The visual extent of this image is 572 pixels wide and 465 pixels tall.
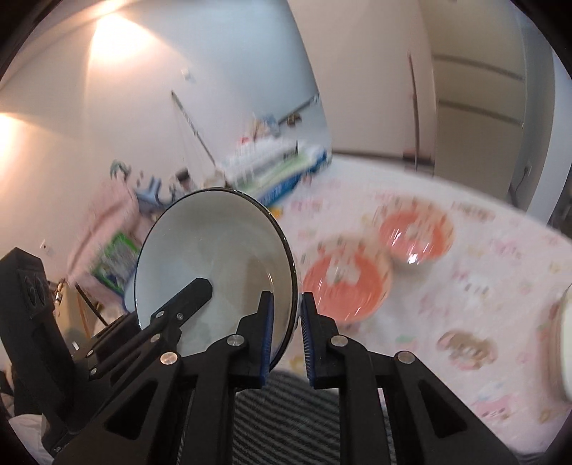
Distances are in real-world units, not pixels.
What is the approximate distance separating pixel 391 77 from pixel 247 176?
140.3 centimetres

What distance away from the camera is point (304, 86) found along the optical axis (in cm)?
300.1

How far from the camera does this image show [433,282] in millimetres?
259

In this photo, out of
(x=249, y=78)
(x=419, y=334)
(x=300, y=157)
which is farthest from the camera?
(x=249, y=78)

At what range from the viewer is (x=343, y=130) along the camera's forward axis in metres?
1.68

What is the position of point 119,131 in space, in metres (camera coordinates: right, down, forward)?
(-1.476, -0.977, 1.353)

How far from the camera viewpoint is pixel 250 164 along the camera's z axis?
480 millimetres

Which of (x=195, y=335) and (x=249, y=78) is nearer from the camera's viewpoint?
(x=195, y=335)

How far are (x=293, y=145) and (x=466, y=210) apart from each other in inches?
16.02

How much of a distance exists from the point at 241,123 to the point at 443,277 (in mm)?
2715

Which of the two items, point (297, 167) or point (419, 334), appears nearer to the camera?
point (419, 334)

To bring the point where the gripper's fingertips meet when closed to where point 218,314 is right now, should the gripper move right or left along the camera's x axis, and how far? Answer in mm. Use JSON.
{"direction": "left", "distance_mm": 51}

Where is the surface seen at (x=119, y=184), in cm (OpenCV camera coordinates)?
(-32.5, -11.1, 32.9)

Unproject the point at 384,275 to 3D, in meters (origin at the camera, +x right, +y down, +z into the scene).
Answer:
(0.118, 0.041, 0.242)

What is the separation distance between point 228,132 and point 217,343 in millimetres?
2645

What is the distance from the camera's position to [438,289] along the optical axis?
0.25 m

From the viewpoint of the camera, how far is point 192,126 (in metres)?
1.92

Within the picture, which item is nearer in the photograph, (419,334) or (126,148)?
(419,334)

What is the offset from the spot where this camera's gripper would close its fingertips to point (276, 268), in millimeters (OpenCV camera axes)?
(-7, -20, 4)

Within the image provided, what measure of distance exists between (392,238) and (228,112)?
2542mm

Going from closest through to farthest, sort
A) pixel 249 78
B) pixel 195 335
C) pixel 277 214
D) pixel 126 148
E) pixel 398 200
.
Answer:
pixel 195 335 → pixel 398 200 → pixel 277 214 → pixel 126 148 → pixel 249 78

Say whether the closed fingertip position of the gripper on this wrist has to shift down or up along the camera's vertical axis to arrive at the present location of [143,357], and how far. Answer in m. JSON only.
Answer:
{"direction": "down", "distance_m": 0.018}

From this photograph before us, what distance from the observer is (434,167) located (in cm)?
101.0

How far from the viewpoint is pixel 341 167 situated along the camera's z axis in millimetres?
499

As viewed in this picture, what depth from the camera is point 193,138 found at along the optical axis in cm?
197.9

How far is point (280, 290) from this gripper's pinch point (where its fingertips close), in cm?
0.8

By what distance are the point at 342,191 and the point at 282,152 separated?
168 millimetres
